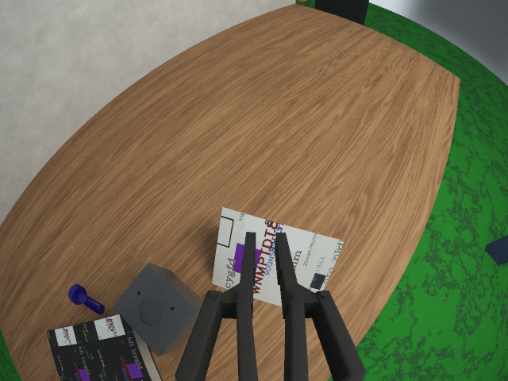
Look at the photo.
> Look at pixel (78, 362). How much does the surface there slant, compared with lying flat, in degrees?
0
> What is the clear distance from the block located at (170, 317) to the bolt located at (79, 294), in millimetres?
70
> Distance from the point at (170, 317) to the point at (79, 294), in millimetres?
219
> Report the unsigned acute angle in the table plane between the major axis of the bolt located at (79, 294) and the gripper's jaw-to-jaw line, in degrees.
12
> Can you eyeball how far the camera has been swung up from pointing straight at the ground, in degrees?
27
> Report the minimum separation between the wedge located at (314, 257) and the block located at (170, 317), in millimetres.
29
